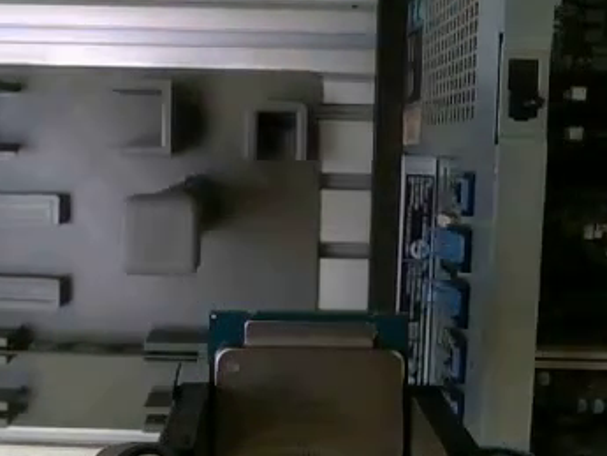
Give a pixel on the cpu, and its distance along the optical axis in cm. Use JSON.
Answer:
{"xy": [308, 421], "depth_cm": 16.0}

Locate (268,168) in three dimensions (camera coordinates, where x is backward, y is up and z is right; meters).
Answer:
(-0.392, 0.034, -0.020)

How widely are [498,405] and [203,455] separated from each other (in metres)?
0.13

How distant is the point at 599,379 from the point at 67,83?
33.6 centimetres

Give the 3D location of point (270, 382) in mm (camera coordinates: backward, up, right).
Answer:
(-159, -35, -8)

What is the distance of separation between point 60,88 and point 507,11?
0.843ft

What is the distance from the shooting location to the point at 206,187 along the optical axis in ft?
1.28

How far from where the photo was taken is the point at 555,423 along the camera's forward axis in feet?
1.29

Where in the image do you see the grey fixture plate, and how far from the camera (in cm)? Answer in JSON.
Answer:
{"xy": [97, 206], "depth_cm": 38.9}

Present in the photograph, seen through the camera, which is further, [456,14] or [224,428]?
[456,14]

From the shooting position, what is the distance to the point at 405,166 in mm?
384

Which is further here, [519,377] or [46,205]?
[46,205]

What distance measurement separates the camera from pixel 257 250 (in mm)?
398

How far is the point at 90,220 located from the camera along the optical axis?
0.39m

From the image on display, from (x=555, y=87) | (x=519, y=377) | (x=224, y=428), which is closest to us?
(x=224, y=428)

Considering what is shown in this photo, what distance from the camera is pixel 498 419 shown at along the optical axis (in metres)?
0.24

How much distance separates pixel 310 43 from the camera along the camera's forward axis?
39.1 cm

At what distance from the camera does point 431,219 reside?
38.7 centimetres

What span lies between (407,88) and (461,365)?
0.17 metres
